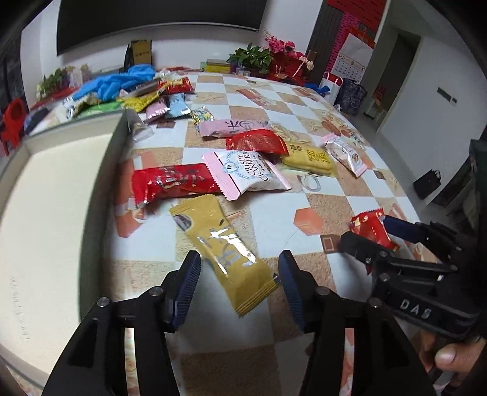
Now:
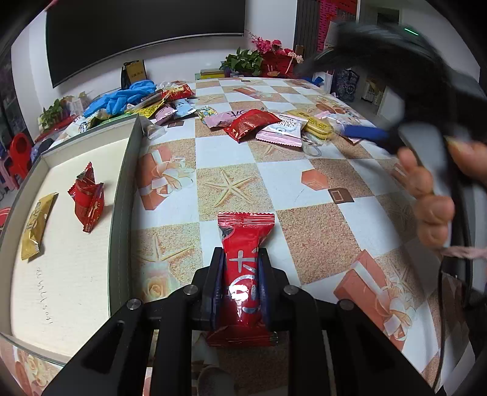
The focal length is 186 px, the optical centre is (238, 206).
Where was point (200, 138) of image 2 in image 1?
[189, 148]
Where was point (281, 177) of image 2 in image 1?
[272, 215]
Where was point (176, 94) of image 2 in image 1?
[174, 88]
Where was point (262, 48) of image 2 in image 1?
[274, 48]
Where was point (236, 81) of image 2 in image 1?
[241, 80]
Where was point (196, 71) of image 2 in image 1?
[202, 59]
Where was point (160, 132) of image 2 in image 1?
[147, 132]
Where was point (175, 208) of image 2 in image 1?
[150, 239]
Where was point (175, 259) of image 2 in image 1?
hidden
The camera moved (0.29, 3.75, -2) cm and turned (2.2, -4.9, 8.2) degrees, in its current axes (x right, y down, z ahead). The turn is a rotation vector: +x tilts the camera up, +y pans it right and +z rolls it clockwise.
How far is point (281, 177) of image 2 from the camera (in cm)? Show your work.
Match in image 1: (272, 215)
Lens distortion: small
Corrected for the turn = (272, 215) rotated by (-2.2, 4.9, -8.2) degrees = (290, 216)
Disparity in y = 216 - 177 = 39 px
Pixels from centre = 216 - 206 = 10 px
Depth = (focal length × move down - pixels from centre × move ahead) / disparity = (186 × 3.75 - 10 × (-2)) / 39 = (697.5 - (-20)) / 39 = 717.5 / 39 = 18.4 cm
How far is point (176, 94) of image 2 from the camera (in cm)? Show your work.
Match in image 1: (174, 88)
Lens distortion: too large to triangulate
Estimated depth ≈ 31.2 cm
